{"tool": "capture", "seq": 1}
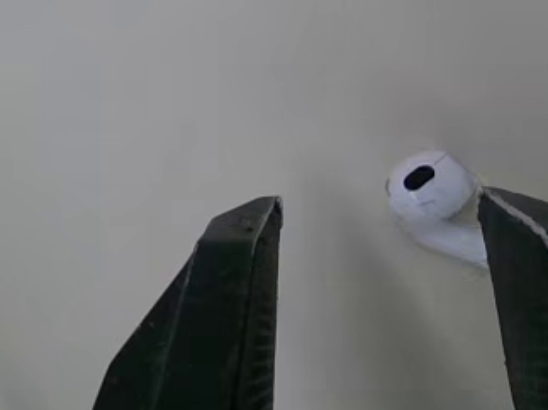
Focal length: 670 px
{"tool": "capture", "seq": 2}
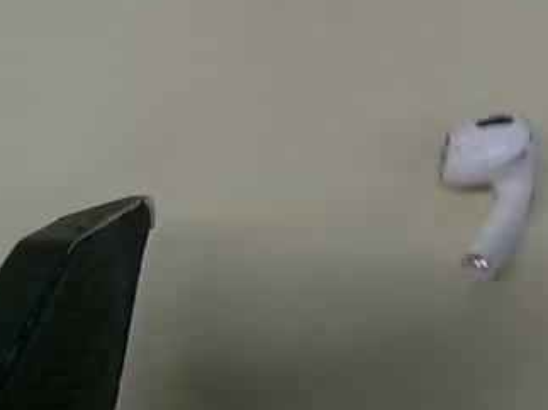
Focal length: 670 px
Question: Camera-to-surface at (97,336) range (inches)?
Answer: That's 3.2 in.

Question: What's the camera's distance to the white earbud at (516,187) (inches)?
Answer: Depth: 4.4 in.

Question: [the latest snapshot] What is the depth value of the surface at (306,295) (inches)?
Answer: Approximately 4.3 in.

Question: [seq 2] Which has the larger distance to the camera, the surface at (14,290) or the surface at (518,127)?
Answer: It would be the surface at (518,127).

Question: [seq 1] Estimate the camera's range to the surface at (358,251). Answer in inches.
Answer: Somewhere near 4.9 in.

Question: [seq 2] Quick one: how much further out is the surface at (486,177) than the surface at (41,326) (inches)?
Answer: Just about 1.8 in.

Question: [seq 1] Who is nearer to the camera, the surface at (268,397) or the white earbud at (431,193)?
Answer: The nearer one is the surface at (268,397).

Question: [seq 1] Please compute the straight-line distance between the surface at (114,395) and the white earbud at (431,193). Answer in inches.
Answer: The distance is about 2.7 in.

